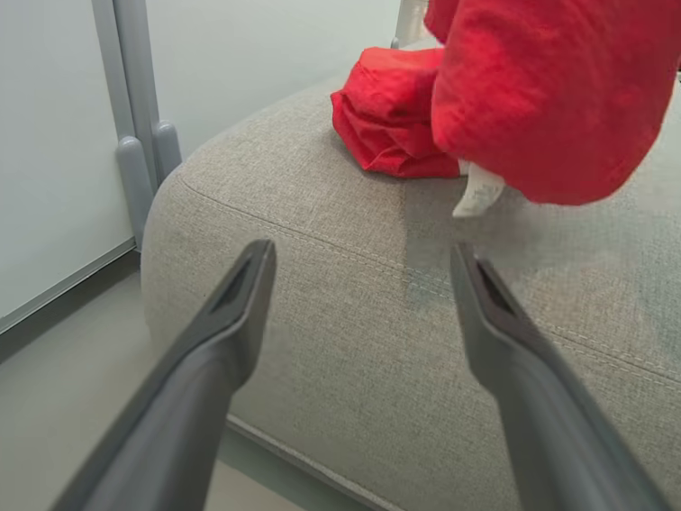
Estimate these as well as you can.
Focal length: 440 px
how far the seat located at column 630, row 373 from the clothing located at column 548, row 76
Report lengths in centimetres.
18 cm

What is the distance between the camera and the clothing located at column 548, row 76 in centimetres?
20 cm

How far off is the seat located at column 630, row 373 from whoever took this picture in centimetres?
25 cm

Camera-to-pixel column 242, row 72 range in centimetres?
77 cm

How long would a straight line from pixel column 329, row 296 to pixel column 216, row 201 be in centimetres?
12 cm

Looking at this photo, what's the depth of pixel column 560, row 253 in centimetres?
29 cm

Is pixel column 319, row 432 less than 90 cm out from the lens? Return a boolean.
true

